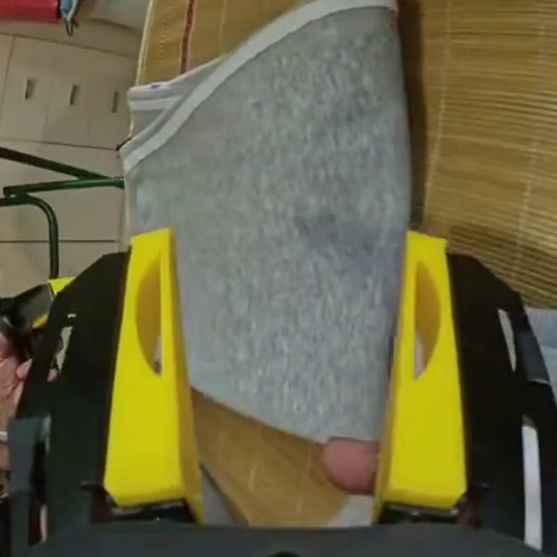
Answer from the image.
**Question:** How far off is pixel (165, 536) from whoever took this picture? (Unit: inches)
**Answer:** 1.9in

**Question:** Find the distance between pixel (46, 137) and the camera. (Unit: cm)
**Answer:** 144.5cm

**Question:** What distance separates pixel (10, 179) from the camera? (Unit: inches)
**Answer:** 55.2in

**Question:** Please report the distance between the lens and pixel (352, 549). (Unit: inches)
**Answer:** 1.8in

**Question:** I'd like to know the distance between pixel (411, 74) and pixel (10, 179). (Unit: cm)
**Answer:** 174.5cm

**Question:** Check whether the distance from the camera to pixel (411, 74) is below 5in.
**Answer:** No

